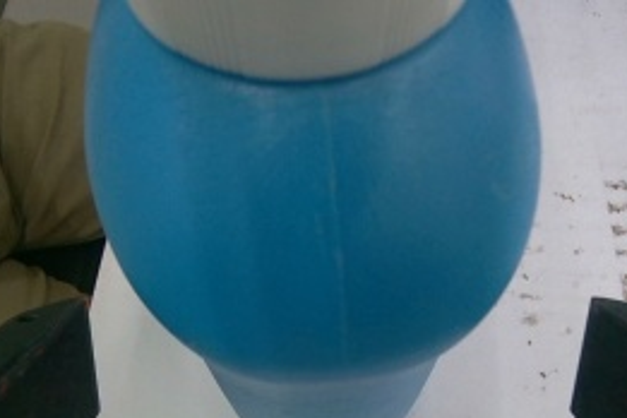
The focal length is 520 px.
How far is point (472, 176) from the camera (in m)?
0.05
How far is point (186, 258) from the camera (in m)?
0.05
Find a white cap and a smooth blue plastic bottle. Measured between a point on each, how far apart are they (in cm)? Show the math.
White cap: pixel (265, 39), depth: about 3.8 cm
Smooth blue plastic bottle: pixel (315, 205), depth: about 4.5 cm
Difference in the image plane: about 1.2 cm
Depth difference = 4.5 - 3.8 = 0.7 cm
Total distance = sqrt(difference in the image plane^2 + depth difference^2) = sqrt(1.2^2 + 0.7^2) = 1.4 cm
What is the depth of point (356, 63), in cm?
4.1
